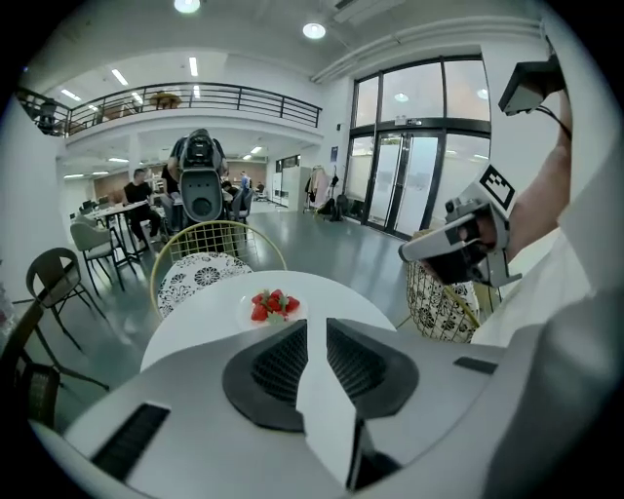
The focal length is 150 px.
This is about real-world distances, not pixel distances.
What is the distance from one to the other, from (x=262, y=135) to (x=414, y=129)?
4.146m

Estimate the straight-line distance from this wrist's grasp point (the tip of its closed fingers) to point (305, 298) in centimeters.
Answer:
25.2

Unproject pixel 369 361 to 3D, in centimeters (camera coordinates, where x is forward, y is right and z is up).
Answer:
(6.4, 2.9, -6.0)

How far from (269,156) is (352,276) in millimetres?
6646

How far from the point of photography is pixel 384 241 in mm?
2998

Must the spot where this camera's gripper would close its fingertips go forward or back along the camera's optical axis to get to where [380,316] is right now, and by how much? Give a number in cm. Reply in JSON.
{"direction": "forward", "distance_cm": 20.0}

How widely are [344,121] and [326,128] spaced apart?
828mm

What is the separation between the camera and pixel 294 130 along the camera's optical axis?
3804 mm

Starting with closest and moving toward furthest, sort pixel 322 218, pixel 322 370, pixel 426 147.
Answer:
pixel 322 370
pixel 426 147
pixel 322 218

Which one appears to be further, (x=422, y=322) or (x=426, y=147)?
(x=426, y=147)

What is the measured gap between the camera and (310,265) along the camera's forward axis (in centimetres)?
193.7

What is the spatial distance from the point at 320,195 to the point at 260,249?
9.076 feet

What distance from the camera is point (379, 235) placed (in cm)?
334.2

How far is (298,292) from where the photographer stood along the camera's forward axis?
36.7cm

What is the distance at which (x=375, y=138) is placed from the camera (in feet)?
10.070

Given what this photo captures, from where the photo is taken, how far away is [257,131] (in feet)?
10.878

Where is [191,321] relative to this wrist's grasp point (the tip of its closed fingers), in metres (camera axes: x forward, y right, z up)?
(0.124, -0.259, -0.097)

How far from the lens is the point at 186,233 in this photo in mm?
523

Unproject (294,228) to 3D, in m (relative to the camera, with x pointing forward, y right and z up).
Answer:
(3.352, -0.425, 0.462)

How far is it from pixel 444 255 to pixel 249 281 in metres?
0.427

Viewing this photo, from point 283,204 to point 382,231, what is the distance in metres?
4.228

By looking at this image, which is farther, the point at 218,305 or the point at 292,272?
the point at 292,272

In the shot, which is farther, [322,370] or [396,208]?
[396,208]

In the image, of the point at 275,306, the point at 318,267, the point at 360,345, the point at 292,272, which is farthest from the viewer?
the point at 318,267

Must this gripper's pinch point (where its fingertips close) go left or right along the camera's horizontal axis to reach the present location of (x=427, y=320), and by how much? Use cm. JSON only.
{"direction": "right", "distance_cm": 40.4}

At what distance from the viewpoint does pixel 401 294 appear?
1.471 meters

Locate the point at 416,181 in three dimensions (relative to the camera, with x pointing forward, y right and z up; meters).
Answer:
(2.648, 2.241, 1.452)
